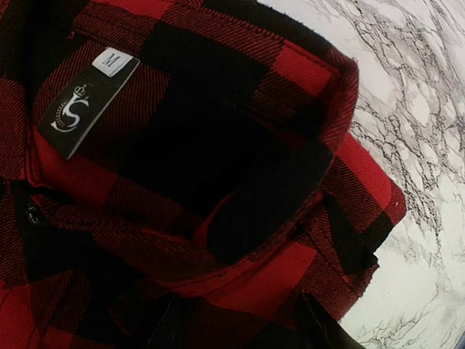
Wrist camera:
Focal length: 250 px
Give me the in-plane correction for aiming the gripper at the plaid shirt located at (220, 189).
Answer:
Left: 0.7 cm / up: 4.5 cm
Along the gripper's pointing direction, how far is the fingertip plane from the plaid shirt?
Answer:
2.0 cm
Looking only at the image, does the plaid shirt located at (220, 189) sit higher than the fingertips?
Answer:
Yes
